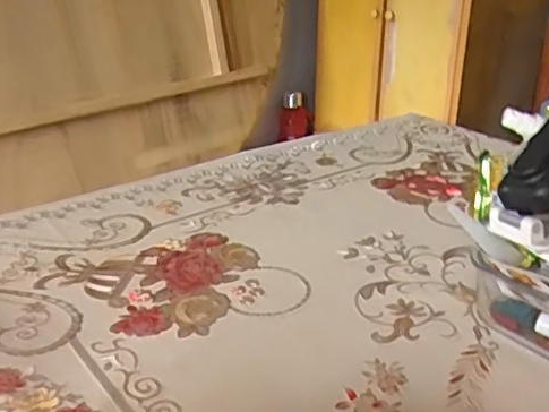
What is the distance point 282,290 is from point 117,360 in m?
0.161

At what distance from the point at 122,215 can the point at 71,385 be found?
0.936 feet

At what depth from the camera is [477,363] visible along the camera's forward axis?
49.9cm

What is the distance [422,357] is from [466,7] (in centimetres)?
136.4

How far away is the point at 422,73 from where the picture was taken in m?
1.724

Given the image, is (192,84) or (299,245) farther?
(192,84)

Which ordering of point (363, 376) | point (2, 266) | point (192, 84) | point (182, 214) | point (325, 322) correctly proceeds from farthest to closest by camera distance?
point (192, 84), point (182, 214), point (2, 266), point (325, 322), point (363, 376)

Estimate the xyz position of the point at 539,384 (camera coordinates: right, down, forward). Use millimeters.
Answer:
(199, 134, 478)

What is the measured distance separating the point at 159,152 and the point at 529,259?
133.3cm

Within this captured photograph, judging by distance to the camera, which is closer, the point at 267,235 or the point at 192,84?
the point at 267,235

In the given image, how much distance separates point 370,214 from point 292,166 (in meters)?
0.174

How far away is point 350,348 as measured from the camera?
52.0 cm

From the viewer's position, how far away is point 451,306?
1.878 ft

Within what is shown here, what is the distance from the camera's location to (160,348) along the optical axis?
1.755 feet

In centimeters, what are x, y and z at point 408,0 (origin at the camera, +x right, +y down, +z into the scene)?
(36.6, -56.3, 176.1)

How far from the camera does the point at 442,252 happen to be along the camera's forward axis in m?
0.658

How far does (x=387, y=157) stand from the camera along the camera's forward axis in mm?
907

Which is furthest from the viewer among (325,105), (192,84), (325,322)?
(325,105)

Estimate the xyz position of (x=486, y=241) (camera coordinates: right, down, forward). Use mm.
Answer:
(165, 28, 497)

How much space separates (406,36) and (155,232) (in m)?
1.292

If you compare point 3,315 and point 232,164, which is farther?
point 232,164

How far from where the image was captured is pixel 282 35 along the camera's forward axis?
1872 mm

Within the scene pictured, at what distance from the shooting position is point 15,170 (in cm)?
149.2
